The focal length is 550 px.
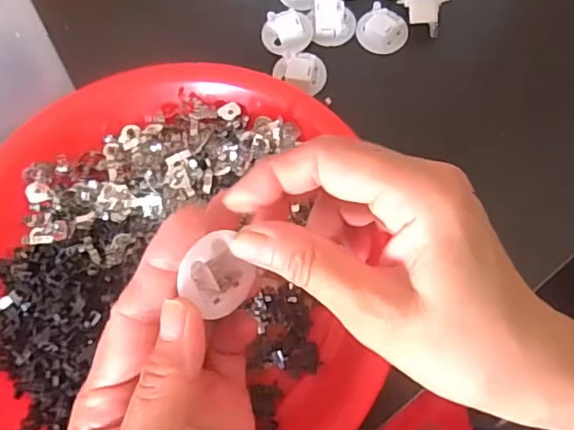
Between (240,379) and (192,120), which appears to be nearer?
(240,379)

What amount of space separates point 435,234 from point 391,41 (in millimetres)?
198

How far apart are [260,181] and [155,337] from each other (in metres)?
0.067

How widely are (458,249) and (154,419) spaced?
0.113 m

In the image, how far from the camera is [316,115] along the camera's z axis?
1.015 feet

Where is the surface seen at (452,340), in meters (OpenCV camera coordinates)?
(0.056, 0.041, 0.183)

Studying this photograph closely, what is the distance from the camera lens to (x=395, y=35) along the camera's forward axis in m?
0.339

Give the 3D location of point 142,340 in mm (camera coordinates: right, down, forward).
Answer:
(-50, 44, 208)

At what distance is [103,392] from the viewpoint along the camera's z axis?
210mm

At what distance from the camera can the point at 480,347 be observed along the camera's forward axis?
18.2cm

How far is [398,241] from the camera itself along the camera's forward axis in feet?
0.619

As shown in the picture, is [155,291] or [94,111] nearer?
[155,291]

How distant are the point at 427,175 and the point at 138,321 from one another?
115 millimetres

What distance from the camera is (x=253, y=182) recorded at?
0.680 feet

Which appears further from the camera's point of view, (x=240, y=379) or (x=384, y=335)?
(x=240, y=379)

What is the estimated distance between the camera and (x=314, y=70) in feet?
1.104

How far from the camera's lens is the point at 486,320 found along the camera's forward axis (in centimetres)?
18.0

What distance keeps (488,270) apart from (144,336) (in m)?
0.123

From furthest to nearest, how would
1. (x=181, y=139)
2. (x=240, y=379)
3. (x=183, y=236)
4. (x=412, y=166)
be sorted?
(x=181, y=139) > (x=240, y=379) > (x=183, y=236) > (x=412, y=166)

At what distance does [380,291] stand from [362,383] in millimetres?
99

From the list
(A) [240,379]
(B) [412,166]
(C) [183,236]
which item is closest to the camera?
(B) [412,166]

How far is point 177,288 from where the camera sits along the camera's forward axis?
20.5 cm

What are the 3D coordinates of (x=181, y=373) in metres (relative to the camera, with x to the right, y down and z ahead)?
(-0.034, 0.053, 0.197)
